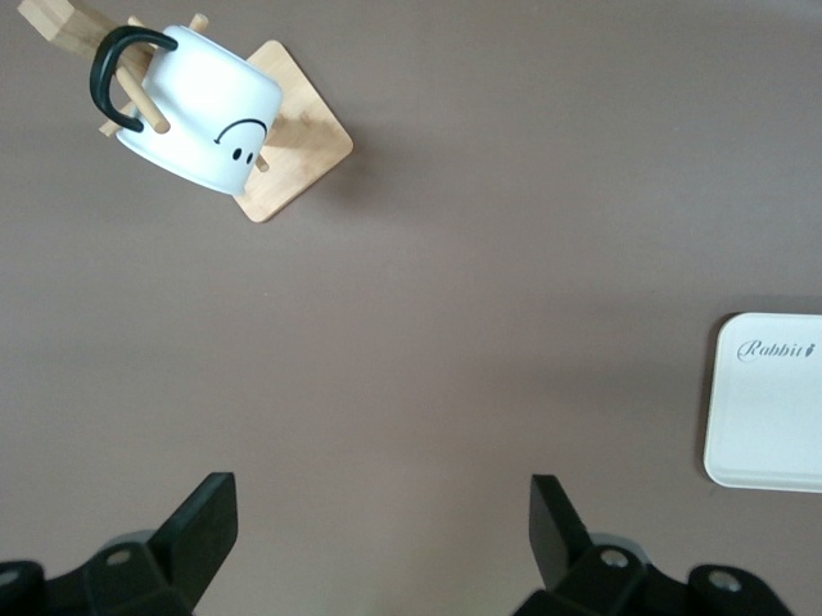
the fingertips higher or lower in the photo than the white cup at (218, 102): lower
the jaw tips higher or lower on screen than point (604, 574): higher
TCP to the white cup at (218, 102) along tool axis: 7.3 inches
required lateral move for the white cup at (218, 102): left
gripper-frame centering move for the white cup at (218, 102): left by 4.8 inches and up by 7.4 inches
